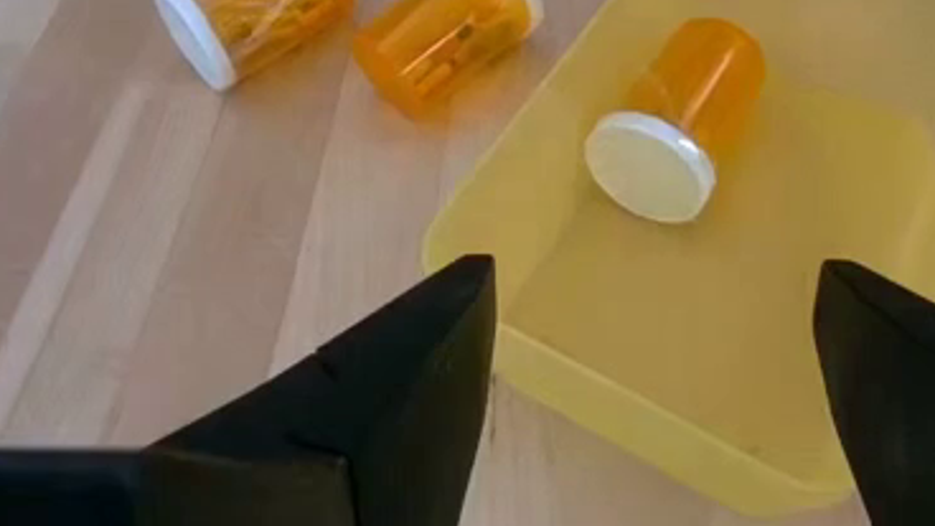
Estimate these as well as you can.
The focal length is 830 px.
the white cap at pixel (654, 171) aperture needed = 45 mm
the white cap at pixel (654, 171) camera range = 279 mm
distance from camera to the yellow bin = 277 mm
